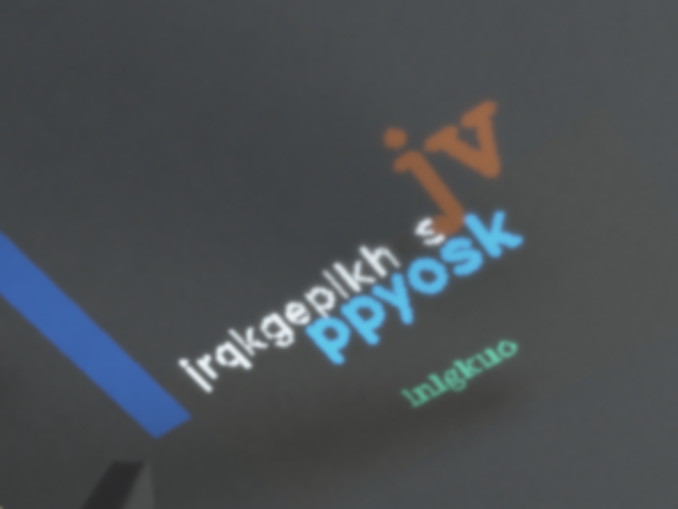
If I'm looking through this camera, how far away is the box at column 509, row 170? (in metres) 0.099 metres
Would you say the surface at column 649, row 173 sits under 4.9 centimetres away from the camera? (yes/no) no
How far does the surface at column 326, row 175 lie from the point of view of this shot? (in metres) 0.102 metres
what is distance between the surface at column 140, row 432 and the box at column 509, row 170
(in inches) 2.9 inches
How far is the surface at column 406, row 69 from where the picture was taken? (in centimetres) 9.3 centimetres
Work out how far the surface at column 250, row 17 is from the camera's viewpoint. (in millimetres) 92 millimetres
